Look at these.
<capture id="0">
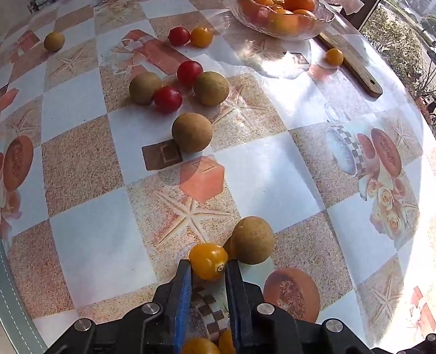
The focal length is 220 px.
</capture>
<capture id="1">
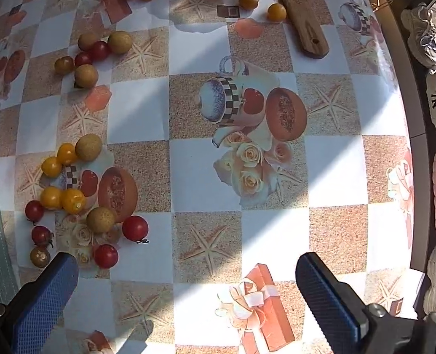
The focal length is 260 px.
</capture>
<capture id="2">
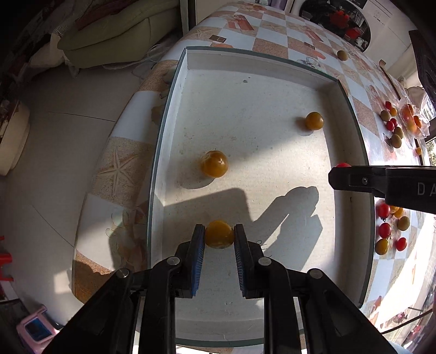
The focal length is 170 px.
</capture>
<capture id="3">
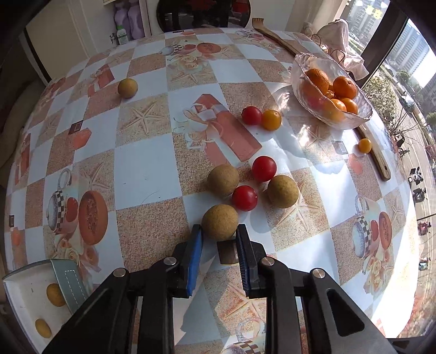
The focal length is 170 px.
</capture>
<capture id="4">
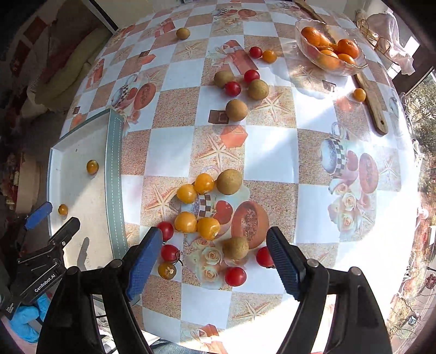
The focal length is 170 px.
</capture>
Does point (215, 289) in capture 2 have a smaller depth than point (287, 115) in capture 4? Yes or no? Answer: yes
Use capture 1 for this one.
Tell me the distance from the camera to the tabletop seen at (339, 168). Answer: 22.6 cm
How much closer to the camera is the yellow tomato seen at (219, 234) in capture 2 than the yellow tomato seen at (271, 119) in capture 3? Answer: 3.9 cm
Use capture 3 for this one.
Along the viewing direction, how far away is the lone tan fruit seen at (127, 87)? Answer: 15.4 cm
